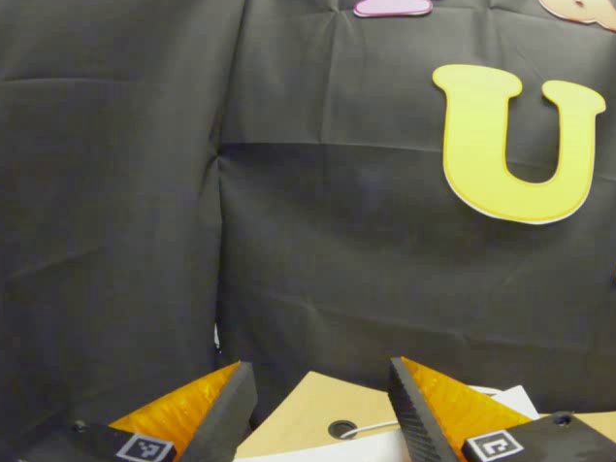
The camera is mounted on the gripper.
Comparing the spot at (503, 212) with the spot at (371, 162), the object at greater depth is the spot at (371, 162).
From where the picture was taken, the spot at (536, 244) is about 46.3 centimeters away.
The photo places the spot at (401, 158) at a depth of 56.7 centimeters.
